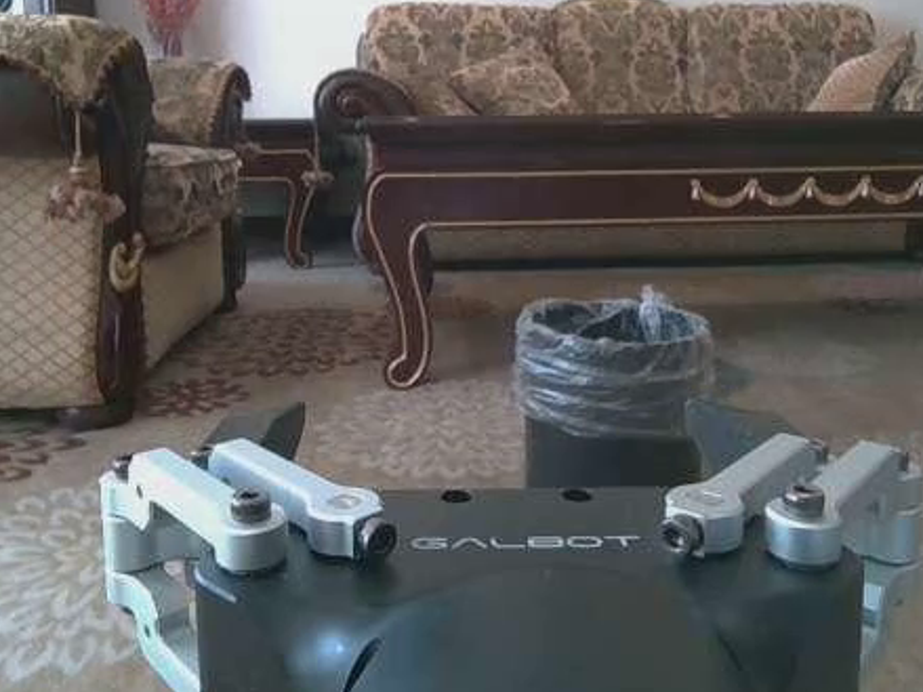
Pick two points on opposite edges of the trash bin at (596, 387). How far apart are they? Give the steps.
Actual size: about 21.5 cm
Endpoints: (516, 390), (707, 385)
Size in pixels = sqrt((707 - 516)^2 + (390 - 385)^2) = 191 px
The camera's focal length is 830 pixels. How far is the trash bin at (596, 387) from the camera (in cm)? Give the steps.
Distance = focal length * actual size / size in pixels = 830 * 21.5 / 191 = 93.4 cm
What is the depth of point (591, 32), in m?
3.262
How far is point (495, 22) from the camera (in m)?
3.235
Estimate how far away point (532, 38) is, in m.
3.232
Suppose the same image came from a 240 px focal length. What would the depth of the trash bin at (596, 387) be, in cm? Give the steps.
Distance = focal length * actual size / size in pixels = 240 * 21.5 / 191 = 27.0 cm
